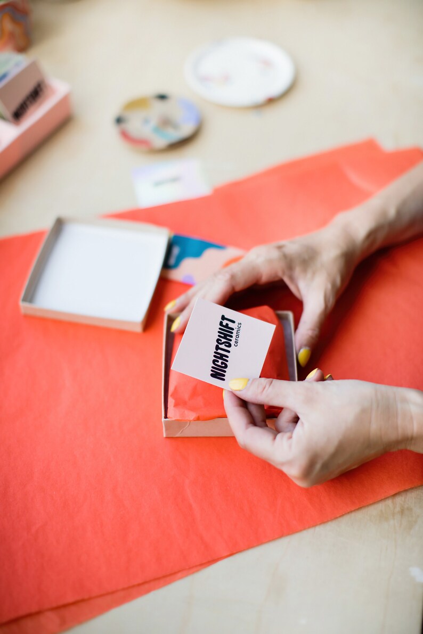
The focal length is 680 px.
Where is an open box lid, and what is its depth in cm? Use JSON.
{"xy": [96, 272], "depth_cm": 50.2}
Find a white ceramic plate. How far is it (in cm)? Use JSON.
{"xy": [240, 72], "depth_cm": 67.6}
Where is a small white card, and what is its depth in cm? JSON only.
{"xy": [222, 345], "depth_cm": 40.7}
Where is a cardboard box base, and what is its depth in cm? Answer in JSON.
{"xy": [212, 423], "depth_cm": 42.3}
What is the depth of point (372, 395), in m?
0.404
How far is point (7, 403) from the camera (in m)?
0.448
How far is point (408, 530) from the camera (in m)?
0.408
